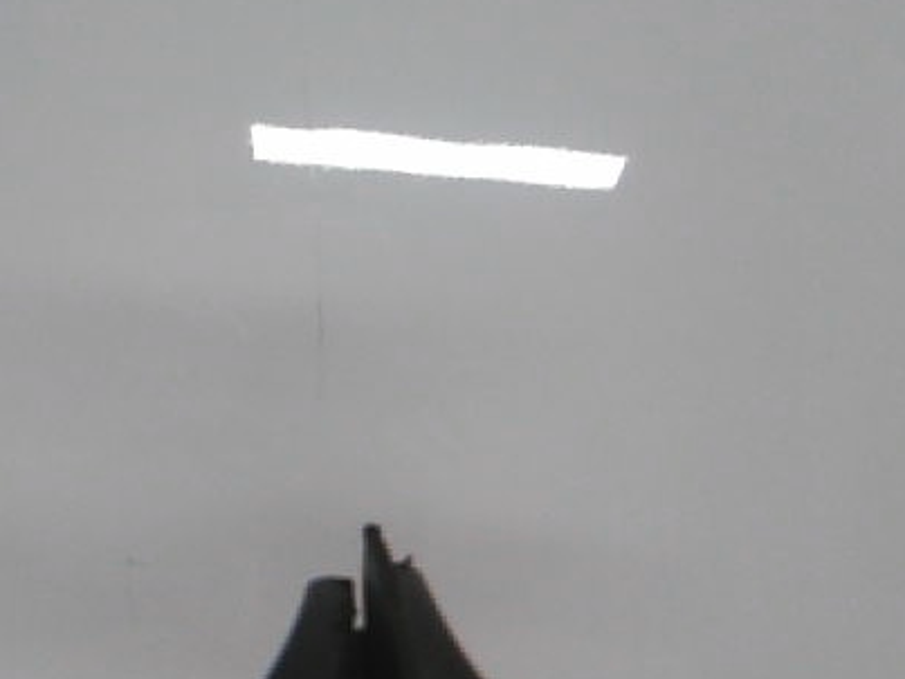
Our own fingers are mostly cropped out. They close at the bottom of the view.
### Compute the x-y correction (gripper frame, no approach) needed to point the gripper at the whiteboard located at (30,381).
left 9.3 centimeters, down 4.3 centimeters

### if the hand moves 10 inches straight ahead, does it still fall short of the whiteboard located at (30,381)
no

